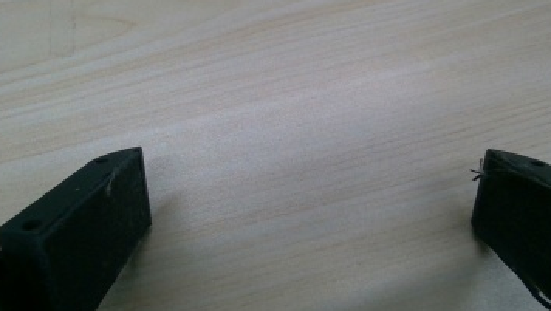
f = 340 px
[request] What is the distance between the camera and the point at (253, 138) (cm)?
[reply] 10.5
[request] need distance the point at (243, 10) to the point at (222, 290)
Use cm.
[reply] 10.1
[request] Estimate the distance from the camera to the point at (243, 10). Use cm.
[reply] 13.0
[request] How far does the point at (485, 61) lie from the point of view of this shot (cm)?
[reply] 11.8
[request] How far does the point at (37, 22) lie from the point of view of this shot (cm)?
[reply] 12.8
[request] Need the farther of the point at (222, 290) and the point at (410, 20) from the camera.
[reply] point at (410, 20)
